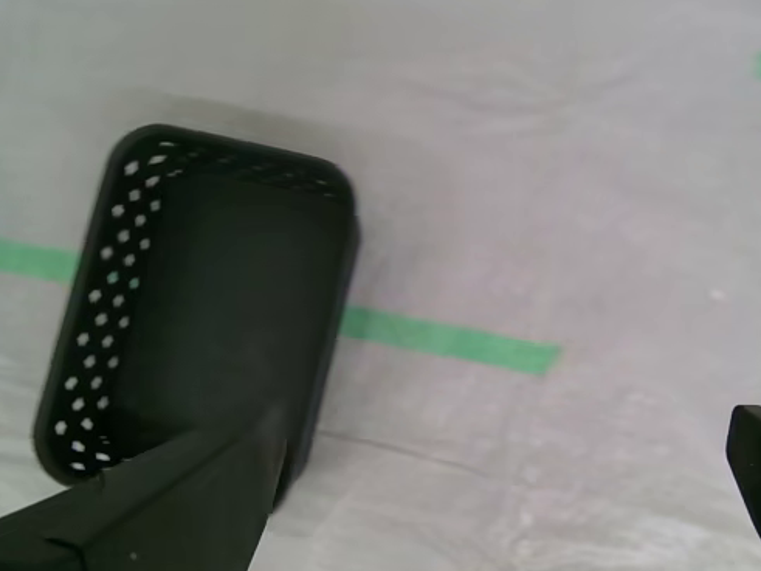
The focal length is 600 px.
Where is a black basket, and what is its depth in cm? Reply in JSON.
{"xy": [210, 290], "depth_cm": 36.3}
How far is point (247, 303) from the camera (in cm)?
36.2
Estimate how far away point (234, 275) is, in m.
0.364
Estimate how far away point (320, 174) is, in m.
0.325
